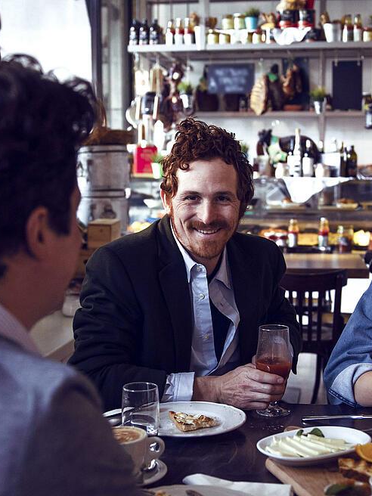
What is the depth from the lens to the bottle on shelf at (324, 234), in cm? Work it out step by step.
Edges: (323, 217), (323, 252)
Physical size across the line of sight ≈ 27.6 cm
Apparent size = 252 - 217 = 35 px
Focal length ≈ 750 px
Distance = focal length × physical size / apparent size = 750 × 27.6 / 35 = 591.4 cm
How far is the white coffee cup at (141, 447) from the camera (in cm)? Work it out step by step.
Edges: (121, 425), (148, 471)
Physical size across the line of sight ≈ 10.2 cm
Apparent size = √((148 - 121)² + (471 - 425)²) = 53 px
Distance = focal length × physical size / apparent size = 750 × 10.2 / 53 = 144.3 cm
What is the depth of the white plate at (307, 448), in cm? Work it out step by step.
Edges: (259, 452), (371, 438)
Physical size across the line of sight ≈ 23.9 cm
Apparent size = √((371 - 259)² + (452 - 438)²) = 113 px
Distance = focal length × physical size / apparent size = 750 × 23.9 / 113 = 158.6 cm
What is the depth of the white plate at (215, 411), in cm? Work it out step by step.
Edges: (158, 419), (246, 419)
Physical size across the line of sight ≈ 21.2 cm
Apparent size = 246 - 158 = 88 px
Distance = focal length × physical size / apparent size = 750 × 21.2 / 88 = 180.7 cm
